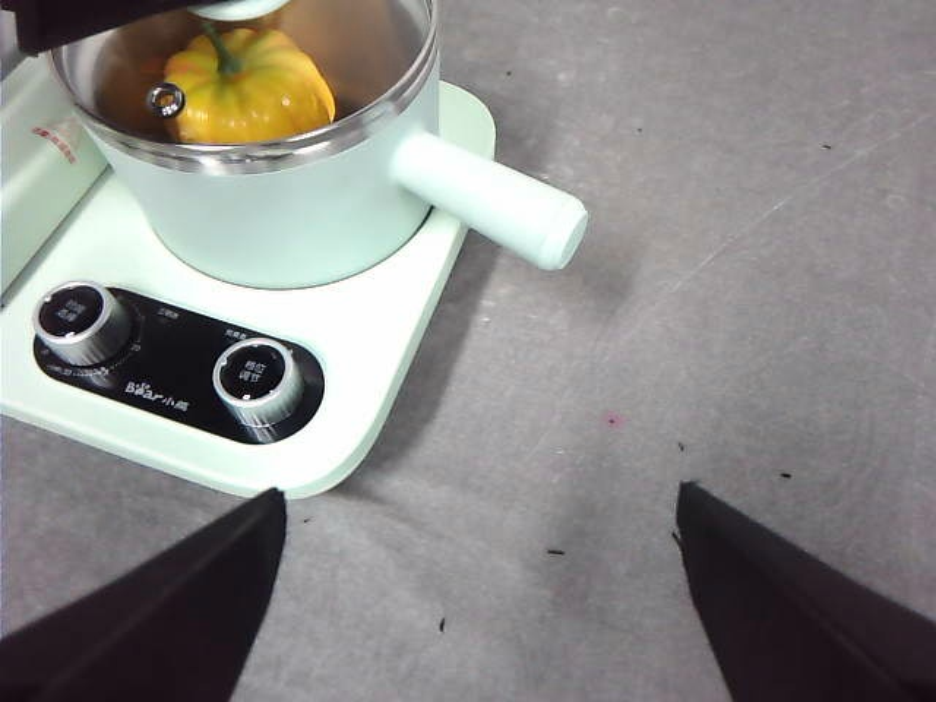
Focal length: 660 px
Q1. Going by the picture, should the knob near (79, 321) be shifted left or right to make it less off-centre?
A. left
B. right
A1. B. right

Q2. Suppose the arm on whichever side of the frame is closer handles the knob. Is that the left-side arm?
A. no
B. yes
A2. B. yes

